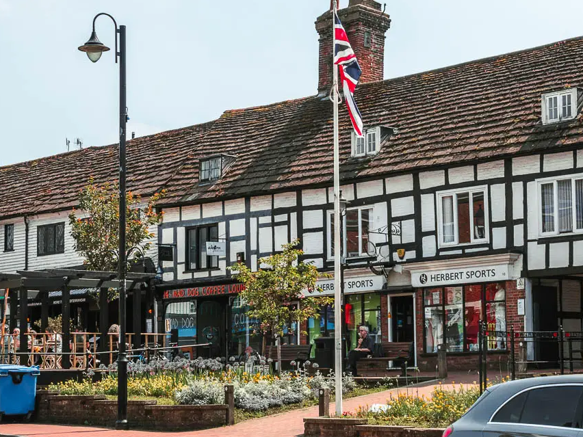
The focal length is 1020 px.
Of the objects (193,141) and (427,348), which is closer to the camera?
(427,348)

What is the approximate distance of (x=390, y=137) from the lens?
1289 inches

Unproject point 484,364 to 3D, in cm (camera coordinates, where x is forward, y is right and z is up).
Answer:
(1722, 324, -244)

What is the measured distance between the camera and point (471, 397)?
17250mm

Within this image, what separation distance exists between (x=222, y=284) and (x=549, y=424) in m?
26.8

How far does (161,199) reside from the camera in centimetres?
3765

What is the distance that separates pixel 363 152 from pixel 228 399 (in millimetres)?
14473

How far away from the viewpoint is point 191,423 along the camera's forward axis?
782 inches

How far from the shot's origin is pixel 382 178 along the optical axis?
103ft

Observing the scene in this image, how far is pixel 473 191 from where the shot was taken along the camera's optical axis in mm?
29291

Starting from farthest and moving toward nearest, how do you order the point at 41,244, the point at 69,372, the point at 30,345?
the point at 41,244 → the point at 30,345 → the point at 69,372

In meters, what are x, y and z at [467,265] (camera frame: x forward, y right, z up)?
(29.02, 4.97, -1.33)

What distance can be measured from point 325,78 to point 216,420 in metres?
21.0

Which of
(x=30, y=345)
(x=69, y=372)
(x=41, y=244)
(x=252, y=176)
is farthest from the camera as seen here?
(x=41, y=244)

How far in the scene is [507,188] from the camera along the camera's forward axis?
28585mm

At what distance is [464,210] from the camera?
29.6 m

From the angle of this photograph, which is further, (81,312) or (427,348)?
(81,312)

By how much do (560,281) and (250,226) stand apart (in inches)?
427

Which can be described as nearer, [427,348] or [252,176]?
[427,348]

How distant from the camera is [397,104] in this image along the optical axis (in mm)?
34755

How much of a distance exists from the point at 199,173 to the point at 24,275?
11.9 metres

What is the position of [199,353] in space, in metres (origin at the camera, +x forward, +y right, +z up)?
(35.76, -3.22, -4.73)

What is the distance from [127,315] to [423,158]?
15538 mm
